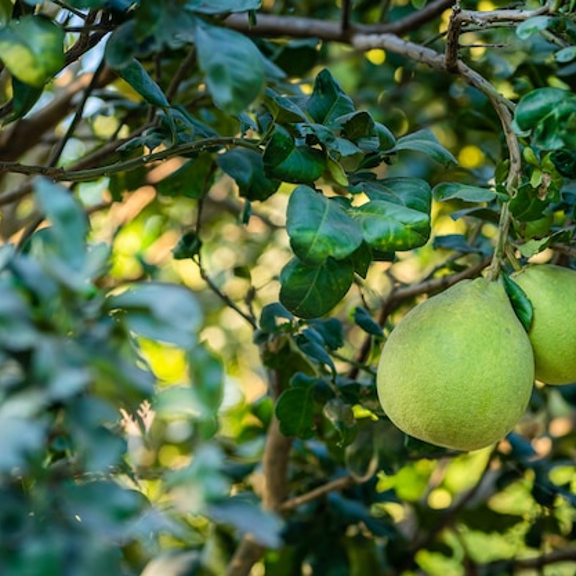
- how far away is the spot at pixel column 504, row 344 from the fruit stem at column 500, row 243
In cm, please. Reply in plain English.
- The actual distance between the fruit stem at column 500, row 243 and the spot at pixel column 504, row 344 is close to 13 cm.
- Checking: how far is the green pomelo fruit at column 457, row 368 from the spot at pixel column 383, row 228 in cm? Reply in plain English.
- From the green pomelo fruit at column 457, row 368 to the spot at pixel column 383, row 228 it is 14 cm.
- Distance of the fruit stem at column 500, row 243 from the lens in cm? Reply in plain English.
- From where the picture was taken, the fruit stem at column 500, row 243 is about 143 cm away.
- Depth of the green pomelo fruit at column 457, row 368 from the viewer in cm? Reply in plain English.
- The green pomelo fruit at column 457, row 368 is at a depth of 132 cm.
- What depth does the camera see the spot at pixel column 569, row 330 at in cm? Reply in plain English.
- The spot at pixel column 569, row 330 appears at a camera distance of 141 cm.
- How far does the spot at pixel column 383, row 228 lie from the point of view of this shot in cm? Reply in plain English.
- The z-distance from the camera to the spot at pixel column 383, row 228 is 134 cm.
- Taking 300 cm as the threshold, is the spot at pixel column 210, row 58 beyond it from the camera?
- no
